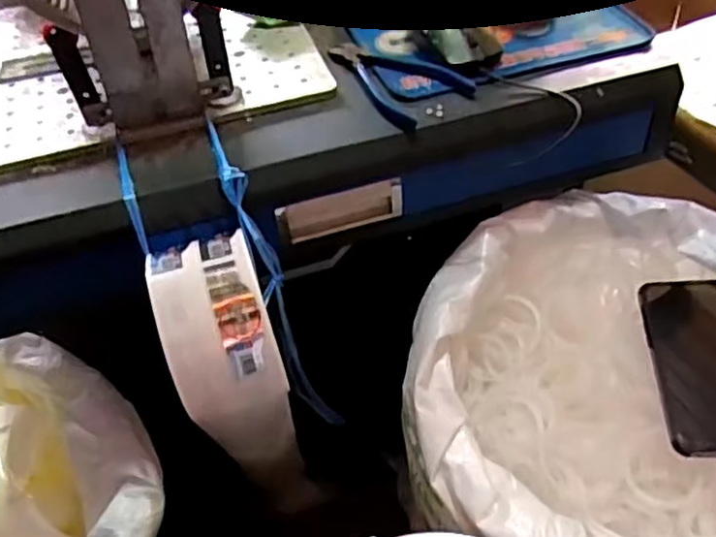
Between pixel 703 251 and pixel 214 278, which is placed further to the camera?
pixel 703 251

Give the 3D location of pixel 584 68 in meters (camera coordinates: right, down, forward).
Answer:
(0.200, -0.176, 0.596)

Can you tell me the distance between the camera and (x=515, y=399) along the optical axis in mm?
588

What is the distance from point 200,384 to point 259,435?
125 millimetres

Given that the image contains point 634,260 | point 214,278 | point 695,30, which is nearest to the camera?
point 214,278

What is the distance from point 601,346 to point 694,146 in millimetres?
217

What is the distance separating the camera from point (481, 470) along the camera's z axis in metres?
0.533

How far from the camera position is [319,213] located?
0.564 m

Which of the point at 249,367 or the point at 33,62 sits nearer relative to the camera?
the point at 249,367

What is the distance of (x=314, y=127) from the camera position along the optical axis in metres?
0.560

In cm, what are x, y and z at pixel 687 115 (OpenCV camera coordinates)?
(31.5, -14.6, 64.5)

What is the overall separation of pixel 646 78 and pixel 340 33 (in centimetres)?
28.2

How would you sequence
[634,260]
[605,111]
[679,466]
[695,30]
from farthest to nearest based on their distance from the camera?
[695,30] → [634,260] → [605,111] → [679,466]

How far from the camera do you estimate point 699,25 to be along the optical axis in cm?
76.3

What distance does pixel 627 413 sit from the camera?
572 mm

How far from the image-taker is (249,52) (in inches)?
24.90

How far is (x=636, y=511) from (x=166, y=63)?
0.512 metres

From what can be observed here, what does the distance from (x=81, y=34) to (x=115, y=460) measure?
0.397 m

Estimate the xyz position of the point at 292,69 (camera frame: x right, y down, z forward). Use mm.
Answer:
(-58, -176, 607)

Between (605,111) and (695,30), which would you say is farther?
(695,30)

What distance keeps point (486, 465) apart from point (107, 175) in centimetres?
37.0

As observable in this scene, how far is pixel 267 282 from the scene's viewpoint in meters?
0.546

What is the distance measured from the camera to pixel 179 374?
459mm
